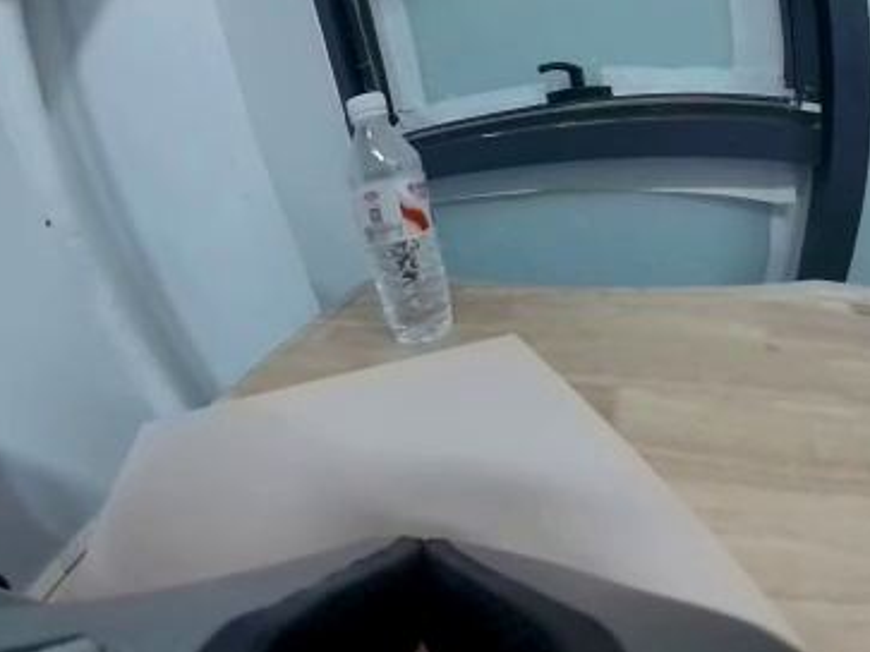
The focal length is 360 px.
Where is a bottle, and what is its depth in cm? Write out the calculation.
Pixel: (401, 252)
Edges: (358, 227), (430, 211)
Size in pixels = √((430 − 358)² + (227 − 211)²) = 74 px
Actual size ≈ 6.3 cm
Distance from the camera = focal length × actual size ÷ size in pixels = 360 × 6.3 ÷ 74 = 30.6 cm
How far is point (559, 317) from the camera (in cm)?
34.9
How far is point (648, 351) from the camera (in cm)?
27.5
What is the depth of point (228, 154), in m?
0.560
